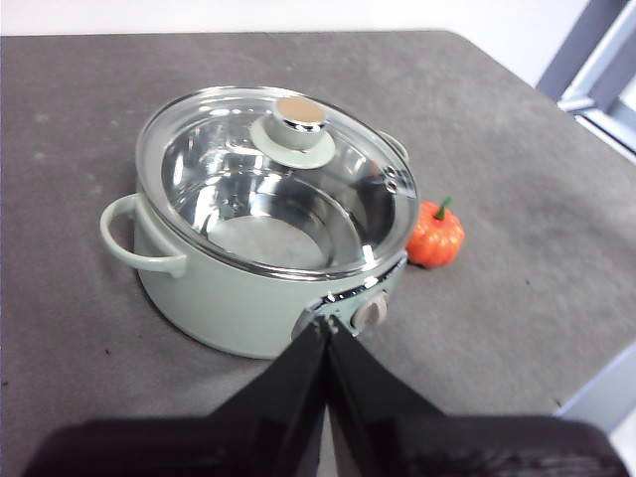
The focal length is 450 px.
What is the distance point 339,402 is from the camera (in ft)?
0.32

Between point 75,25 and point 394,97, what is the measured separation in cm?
53.0

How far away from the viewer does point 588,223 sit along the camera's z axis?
0.70 metres

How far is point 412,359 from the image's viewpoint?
45.5cm

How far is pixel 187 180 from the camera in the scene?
1.369 ft

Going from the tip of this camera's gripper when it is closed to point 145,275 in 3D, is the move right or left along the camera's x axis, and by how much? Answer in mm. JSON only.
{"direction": "left", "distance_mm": 151}

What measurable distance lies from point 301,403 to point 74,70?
704mm

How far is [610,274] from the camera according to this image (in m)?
0.63

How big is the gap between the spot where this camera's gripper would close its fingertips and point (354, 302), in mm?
218

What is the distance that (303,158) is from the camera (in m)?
0.35

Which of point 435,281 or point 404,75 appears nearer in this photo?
point 435,281

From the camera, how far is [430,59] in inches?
39.32

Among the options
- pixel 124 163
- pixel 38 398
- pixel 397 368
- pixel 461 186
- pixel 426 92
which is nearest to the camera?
pixel 38 398

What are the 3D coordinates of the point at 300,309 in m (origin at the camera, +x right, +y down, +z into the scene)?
(-0.019, 0.053, 0.337)

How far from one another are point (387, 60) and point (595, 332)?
0.65 meters

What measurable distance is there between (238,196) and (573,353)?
16.35 inches

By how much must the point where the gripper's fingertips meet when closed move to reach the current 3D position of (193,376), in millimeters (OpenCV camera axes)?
(-113, 91, 255)

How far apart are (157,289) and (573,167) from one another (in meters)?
0.75

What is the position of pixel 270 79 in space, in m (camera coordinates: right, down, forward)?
(-0.091, -0.267, 0.757)

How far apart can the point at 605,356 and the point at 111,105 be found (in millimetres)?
688

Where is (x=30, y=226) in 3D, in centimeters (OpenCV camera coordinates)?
(-29.1, -1.3, 44.8)

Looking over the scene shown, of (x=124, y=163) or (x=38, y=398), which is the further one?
(x=124, y=163)

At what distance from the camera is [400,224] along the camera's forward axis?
394 millimetres

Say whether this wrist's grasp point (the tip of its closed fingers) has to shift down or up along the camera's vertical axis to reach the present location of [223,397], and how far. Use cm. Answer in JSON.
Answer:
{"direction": "down", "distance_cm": 10.7}

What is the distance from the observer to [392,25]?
1064 millimetres

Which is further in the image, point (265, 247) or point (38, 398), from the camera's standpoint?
point (265, 247)

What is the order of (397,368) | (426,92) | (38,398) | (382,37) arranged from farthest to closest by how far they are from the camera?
1. (382,37)
2. (426,92)
3. (397,368)
4. (38,398)
